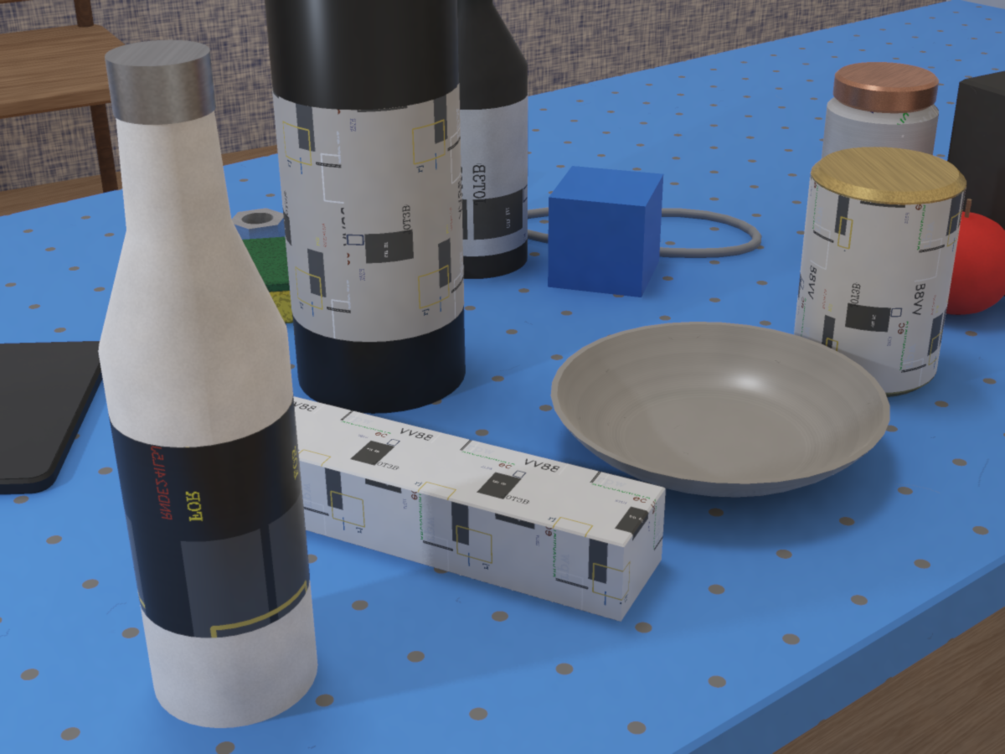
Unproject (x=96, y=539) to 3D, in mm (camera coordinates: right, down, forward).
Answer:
(-174, 69, 581)

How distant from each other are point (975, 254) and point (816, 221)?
0.126 m

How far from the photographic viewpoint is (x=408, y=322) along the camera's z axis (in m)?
0.656

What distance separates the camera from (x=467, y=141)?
0.780m

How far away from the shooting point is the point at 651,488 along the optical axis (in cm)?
54.5

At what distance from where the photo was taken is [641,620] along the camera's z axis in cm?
52.9

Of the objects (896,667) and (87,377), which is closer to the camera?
(896,667)

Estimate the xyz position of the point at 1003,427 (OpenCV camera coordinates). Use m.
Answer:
(0.244, 0.025, 0.659)

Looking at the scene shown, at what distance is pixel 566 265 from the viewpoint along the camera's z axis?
80.0cm

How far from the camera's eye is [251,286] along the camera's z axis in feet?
1.391

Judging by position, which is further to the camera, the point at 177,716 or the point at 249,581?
the point at 177,716

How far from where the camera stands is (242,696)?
1.549 feet

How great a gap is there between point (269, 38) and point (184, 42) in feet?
0.717

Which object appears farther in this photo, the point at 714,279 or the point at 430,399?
the point at 714,279

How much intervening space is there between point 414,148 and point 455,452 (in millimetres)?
146

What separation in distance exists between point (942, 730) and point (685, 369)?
94.8cm

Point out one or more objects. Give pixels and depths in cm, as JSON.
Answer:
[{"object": "bowl", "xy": [719, 407], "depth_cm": 67.0}, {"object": "block", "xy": [605, 230], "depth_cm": 78.3}]

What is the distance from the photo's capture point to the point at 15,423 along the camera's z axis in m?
0.653
